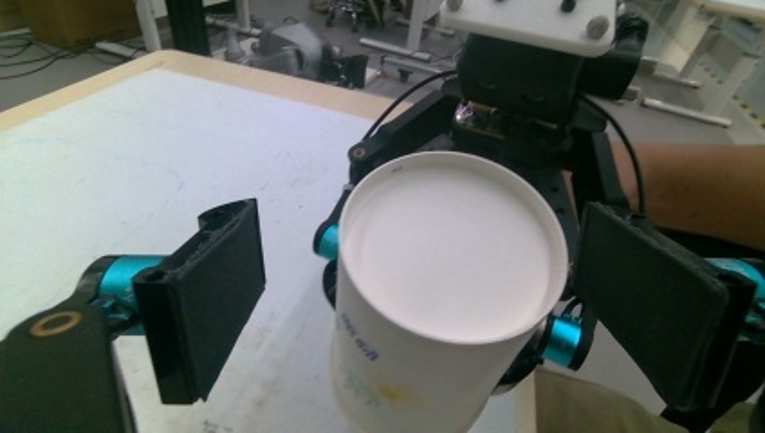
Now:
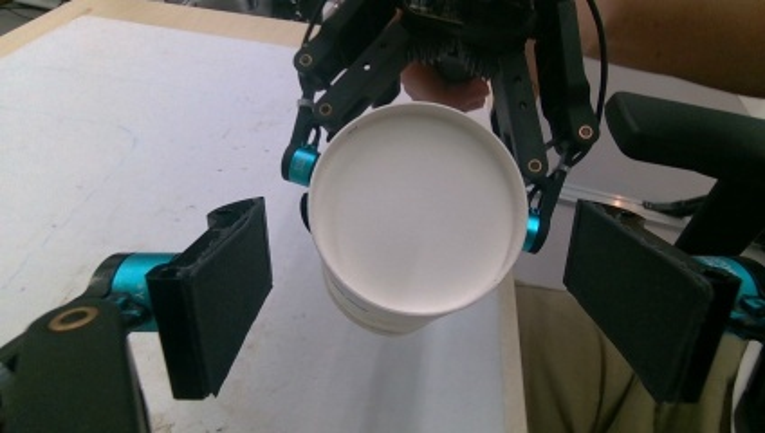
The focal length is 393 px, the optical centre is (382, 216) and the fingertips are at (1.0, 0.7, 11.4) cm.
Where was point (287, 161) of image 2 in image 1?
[320, 235]
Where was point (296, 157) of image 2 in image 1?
[329, 233]
